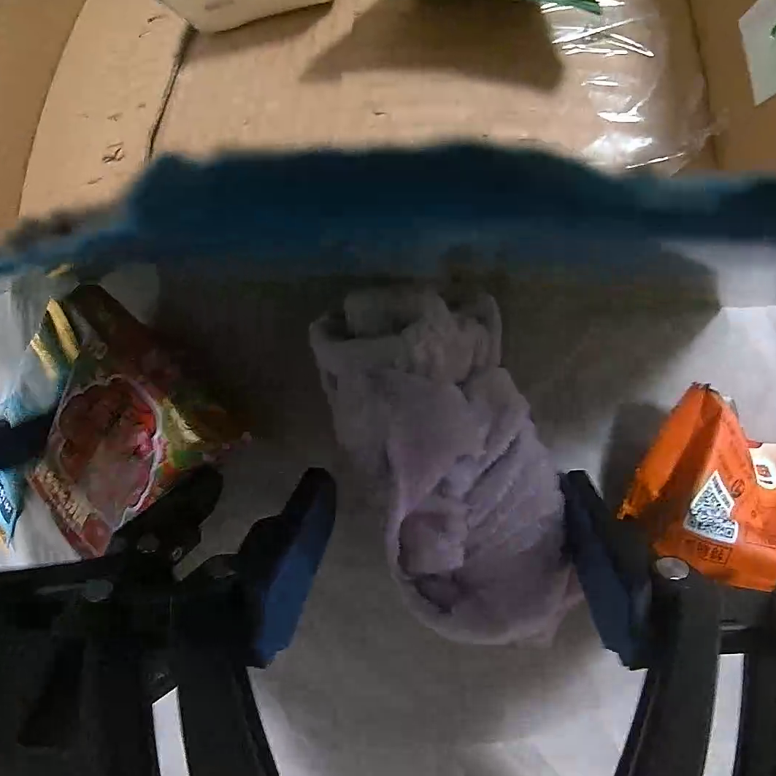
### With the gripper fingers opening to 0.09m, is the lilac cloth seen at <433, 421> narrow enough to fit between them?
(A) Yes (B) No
(A) Yes

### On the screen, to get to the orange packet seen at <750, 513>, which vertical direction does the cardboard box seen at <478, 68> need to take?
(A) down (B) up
(A) down

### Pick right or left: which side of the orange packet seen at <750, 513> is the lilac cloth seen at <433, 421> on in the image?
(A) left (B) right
(A) left

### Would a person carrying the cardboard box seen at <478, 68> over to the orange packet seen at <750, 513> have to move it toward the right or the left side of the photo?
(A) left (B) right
(B) right

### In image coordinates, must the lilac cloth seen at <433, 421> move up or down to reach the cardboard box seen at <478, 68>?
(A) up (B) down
(A) up

